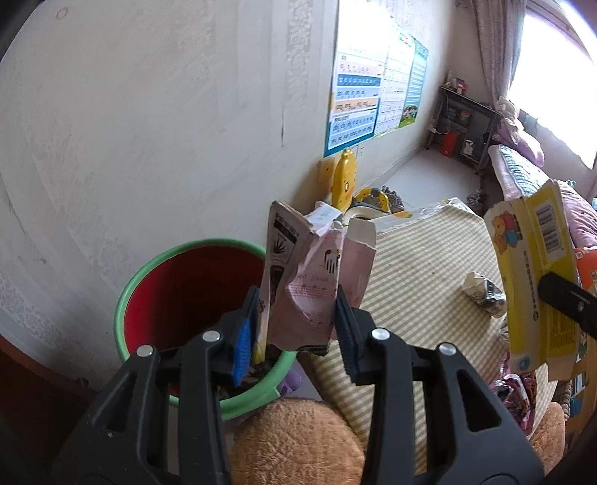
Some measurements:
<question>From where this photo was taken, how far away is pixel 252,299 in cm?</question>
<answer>10.0 cm.</answer>
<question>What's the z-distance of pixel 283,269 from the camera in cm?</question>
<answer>9.8 cm.</answer>
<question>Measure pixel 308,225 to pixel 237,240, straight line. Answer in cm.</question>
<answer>24.7 cm.</answer>
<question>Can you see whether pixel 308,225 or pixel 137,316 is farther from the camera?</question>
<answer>Pixel 137,316.</answer>
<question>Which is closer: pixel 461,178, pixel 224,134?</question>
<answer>Pixel 224,134.</answer>
